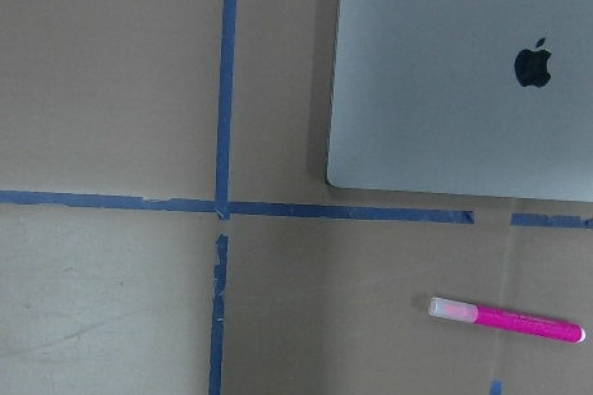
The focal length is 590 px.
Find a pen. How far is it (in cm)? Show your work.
Position in the image: (506, 322)
Edges: (430, 305), (585, 335)
Apparent size = √((585 − 430)² + (335 − 305)²) = 158 px
True size ≈ 13.5 cm
Distance from the camera = focal length × true size ÷ apparent size = 590 × 13.5 ÷ 158 = 50.4 cm
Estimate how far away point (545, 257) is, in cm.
49.1
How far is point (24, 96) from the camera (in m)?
0.449
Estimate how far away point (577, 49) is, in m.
0.460
